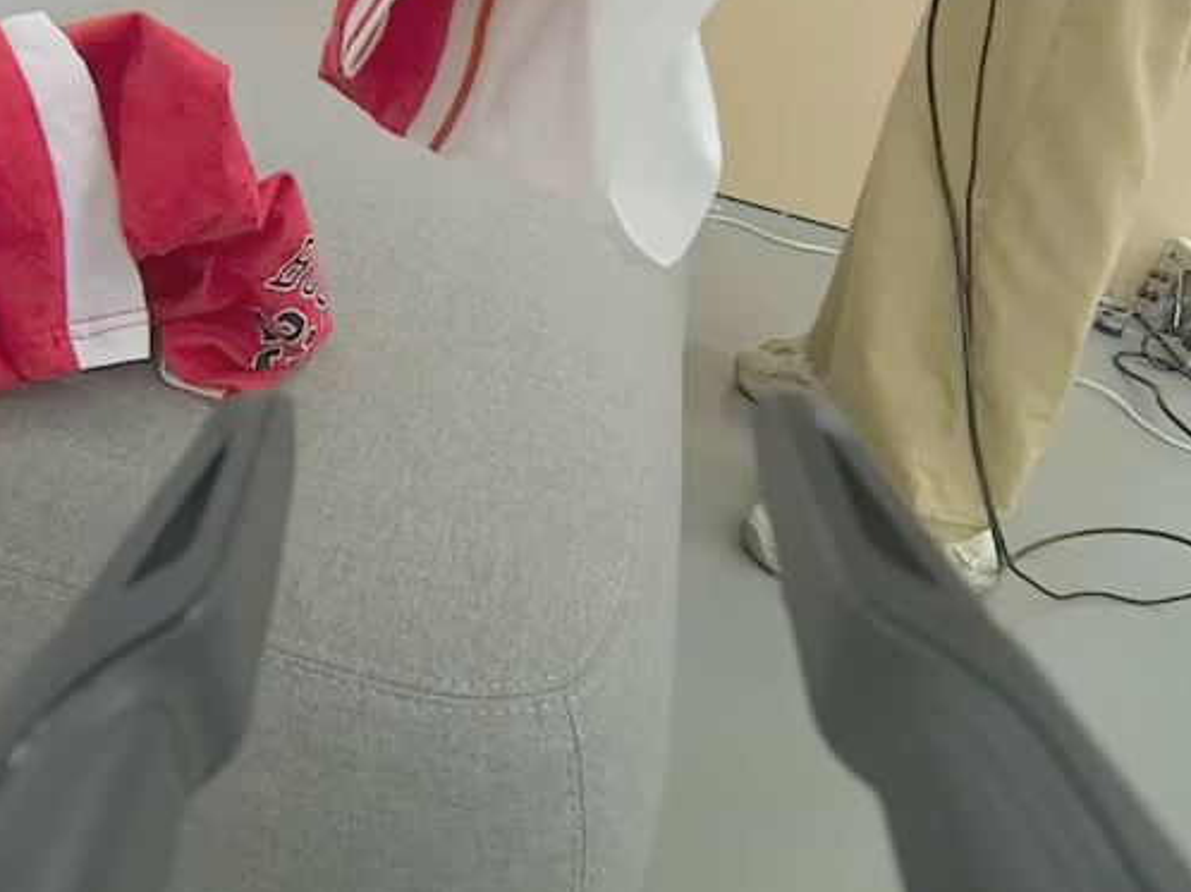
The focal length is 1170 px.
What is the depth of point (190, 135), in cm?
41.0
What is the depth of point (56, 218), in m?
0.405
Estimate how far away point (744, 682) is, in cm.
99.8
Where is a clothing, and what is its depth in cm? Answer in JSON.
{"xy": [1106, 15], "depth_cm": 92.1}
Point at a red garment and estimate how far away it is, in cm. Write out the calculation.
Pixel: (75, 218)
Endpoints: (88, 22), (88, 367)
Apparent span = 367 - 22 = 345 px
Real span ≈ 12.5 cm
Depth = focal length * real span / apparent span = 1170 * 12.5 / 345 = 42.4 cm
